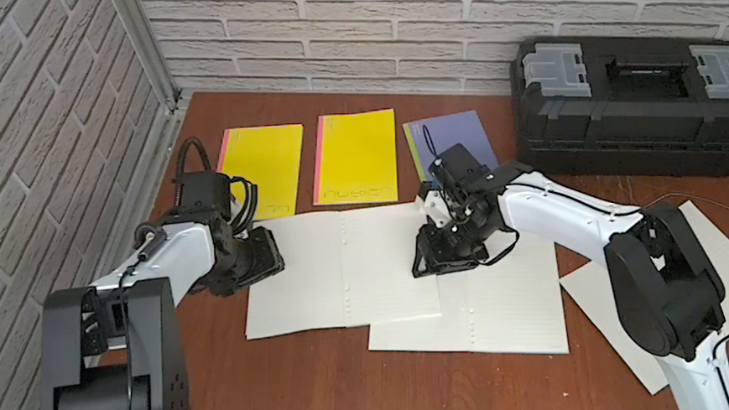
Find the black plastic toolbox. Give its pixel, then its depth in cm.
(584, 106), 98.7 cm
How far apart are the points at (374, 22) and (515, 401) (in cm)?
69.7
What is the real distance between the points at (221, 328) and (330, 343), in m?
0.170
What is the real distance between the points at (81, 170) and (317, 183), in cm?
37.5
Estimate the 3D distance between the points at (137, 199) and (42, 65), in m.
0.333
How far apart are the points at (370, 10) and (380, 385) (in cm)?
64.9
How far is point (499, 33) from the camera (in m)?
1.160
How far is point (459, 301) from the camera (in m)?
0.946
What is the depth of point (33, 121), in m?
0.844
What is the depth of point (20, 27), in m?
0.813
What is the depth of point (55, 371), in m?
0.465
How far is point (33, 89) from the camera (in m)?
0.840
